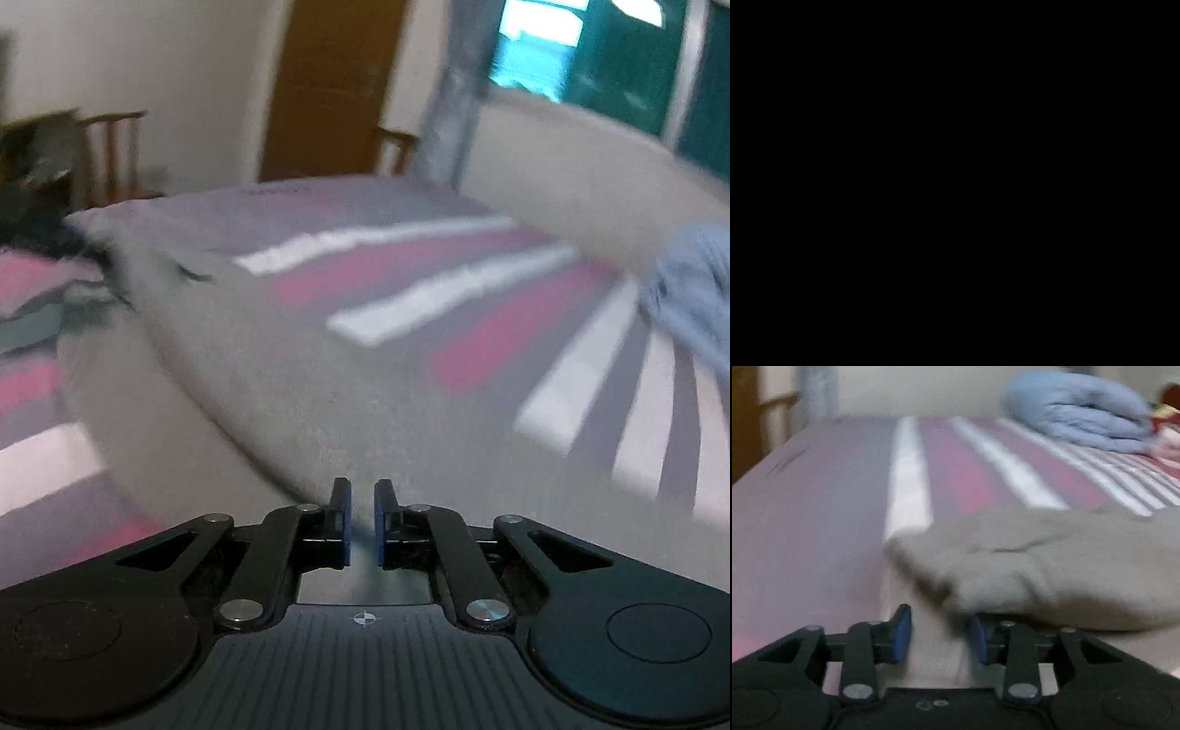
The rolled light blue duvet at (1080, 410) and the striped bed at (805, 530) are 92 centimeters apart.
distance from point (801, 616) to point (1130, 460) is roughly 99 centimeters
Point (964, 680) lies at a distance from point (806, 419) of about 156 centimeters.
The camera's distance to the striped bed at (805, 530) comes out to 30 centimeters.
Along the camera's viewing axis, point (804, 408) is 119 centimeters out.
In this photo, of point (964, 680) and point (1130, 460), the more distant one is point (1130, 460).
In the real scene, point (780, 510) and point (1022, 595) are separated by 34 centimeters, point to point.
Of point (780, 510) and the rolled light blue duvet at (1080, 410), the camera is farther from the rolled light blue duvet at (1080, 410).
